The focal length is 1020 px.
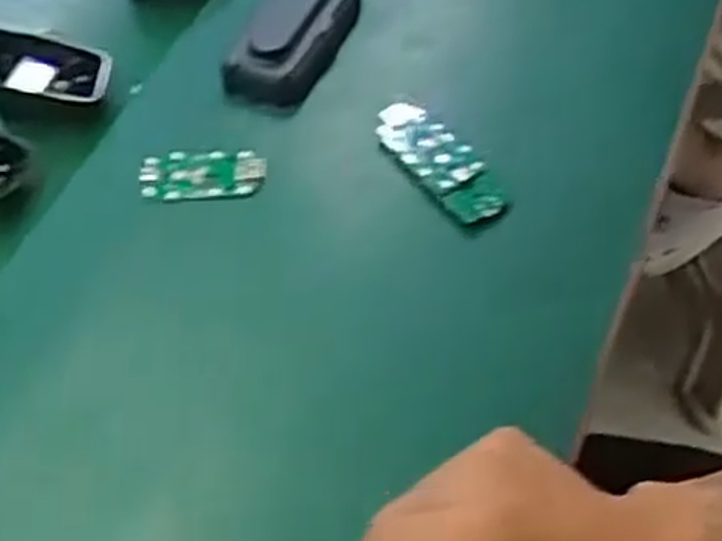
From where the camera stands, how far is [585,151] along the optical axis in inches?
31.17

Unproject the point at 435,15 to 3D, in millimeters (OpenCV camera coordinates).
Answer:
(51, -175, 699)

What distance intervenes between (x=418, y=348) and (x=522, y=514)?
0.869 feet

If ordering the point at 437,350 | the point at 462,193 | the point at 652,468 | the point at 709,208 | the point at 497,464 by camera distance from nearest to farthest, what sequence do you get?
the point at 497,464
the point at 462,193
the point at 437,350
the point at 652,468
the point at 709,208

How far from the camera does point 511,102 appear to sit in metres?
0.749

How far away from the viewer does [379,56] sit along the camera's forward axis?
2.272ft

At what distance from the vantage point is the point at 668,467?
734 millimetres

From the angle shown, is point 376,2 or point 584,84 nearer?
point 376,2

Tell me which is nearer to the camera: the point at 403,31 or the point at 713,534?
the point at 713,534

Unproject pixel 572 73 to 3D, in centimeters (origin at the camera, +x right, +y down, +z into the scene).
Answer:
(15.8, -14.7, 76.2)

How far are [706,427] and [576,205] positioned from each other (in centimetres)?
61.2

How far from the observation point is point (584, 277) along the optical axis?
82.8 cm

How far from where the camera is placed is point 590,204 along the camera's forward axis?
81.6 centimetres

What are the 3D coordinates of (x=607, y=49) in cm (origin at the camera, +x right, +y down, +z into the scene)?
(18.6, -16.7, 76.8)

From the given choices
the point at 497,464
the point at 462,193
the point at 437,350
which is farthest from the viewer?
the point at 437,350

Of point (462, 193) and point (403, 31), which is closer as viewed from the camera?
point (462, 193)

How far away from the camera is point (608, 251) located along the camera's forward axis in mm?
836

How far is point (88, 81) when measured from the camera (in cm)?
60.1

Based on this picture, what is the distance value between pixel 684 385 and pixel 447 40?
0.749m

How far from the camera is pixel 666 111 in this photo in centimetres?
81.3

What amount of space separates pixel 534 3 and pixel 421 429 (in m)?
0.311

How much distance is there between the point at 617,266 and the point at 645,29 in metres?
0.194

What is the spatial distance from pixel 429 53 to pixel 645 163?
22.1cm
